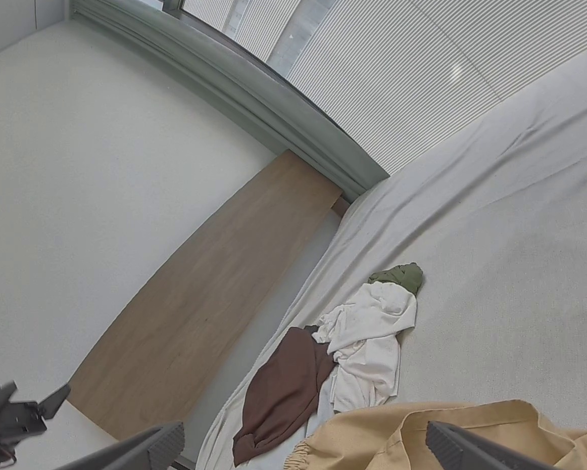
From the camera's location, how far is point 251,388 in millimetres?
560

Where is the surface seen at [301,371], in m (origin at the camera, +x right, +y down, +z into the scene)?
(0.014, 0.265, 0.469)

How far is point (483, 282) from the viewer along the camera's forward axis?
32.6 centimetres

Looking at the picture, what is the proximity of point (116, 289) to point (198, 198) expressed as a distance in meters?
0.53

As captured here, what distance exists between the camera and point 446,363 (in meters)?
0.28

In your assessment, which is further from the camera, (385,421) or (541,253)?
(541,253)

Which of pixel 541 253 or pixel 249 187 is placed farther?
pixel 249 187

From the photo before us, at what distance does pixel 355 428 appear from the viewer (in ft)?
0.76

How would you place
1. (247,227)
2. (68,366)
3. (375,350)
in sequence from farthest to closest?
(247,227)
(68,366)
(375,350)

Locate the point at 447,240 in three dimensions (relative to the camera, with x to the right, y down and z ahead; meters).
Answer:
(0.304, 0.001, 0.475)

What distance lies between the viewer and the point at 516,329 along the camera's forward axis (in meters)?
0.23

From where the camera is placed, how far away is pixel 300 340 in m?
0.57

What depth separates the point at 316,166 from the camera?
142.8 centimetres

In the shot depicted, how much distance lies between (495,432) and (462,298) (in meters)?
0.23

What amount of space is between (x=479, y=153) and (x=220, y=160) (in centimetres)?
112.0

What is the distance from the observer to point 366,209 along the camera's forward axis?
3.736ft

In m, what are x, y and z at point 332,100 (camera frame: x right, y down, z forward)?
(0.188, -0.683, 1.283)

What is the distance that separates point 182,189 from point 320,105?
2.632 ft

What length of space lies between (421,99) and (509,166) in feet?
2.46

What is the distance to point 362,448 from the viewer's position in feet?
0.66

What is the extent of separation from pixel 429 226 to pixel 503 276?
0.929 feet

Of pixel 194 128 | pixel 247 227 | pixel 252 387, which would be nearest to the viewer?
pixel 252 387

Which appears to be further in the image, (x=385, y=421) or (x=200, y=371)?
(x=200, y=371)
